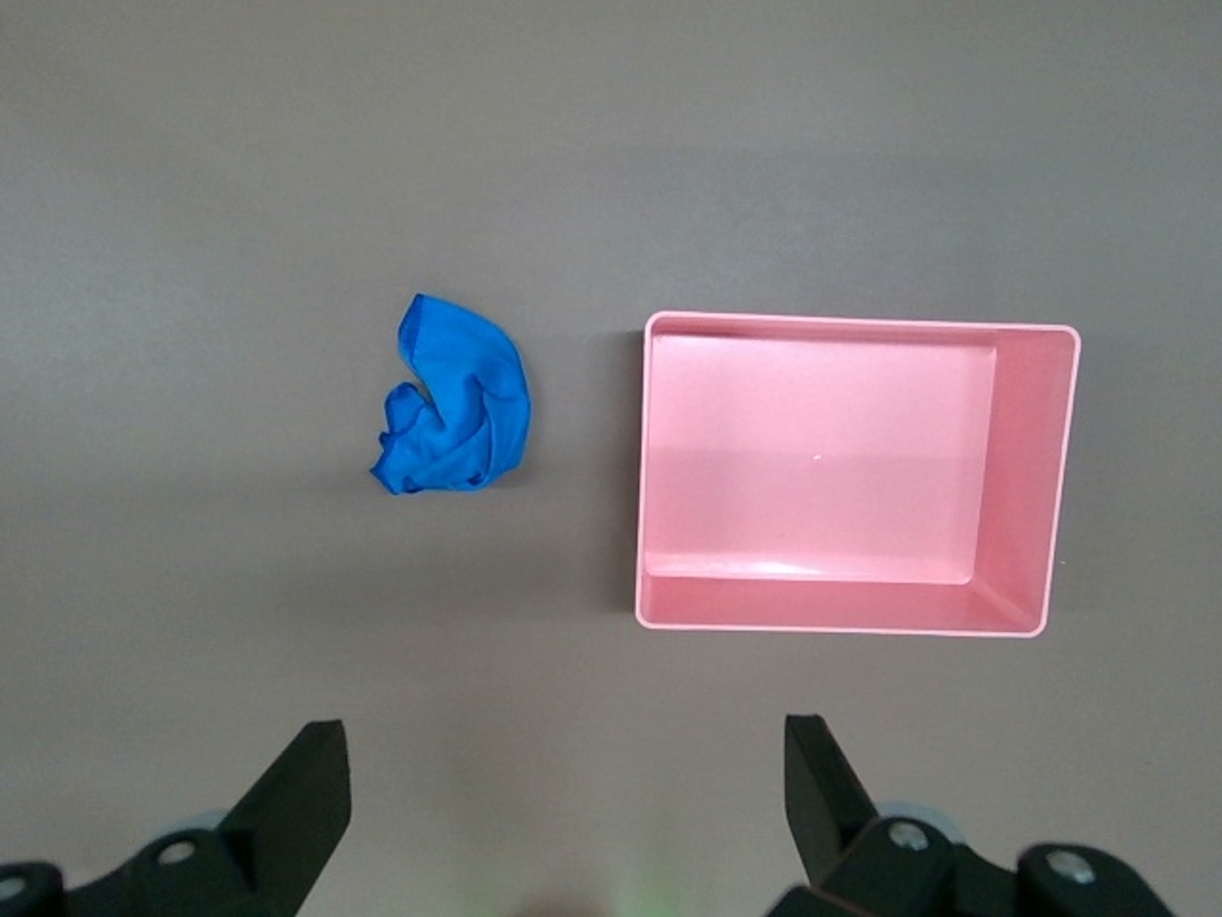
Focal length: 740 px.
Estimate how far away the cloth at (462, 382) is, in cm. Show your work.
Physical size ~ 15.1 cm
Opposite edges: (442, 489), (476, 315)
Size in pixels = sqrt((476 - 442)**2 + (489 - 315)**2) = 177 px
Depth = focal length * physical size / size in pixels = 740 * 15.1 / 177 = 63.1 cm
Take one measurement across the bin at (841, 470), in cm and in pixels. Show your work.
Physical size ~ 33.4 cm
Opposite edges: (640, 469), (1062, 484)
Size in pixels = sqrt((1062 - 640)**2 + (484 - 469)**2) = 422 px
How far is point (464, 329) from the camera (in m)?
0.63
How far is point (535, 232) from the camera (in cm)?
62.7
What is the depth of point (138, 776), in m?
0.70
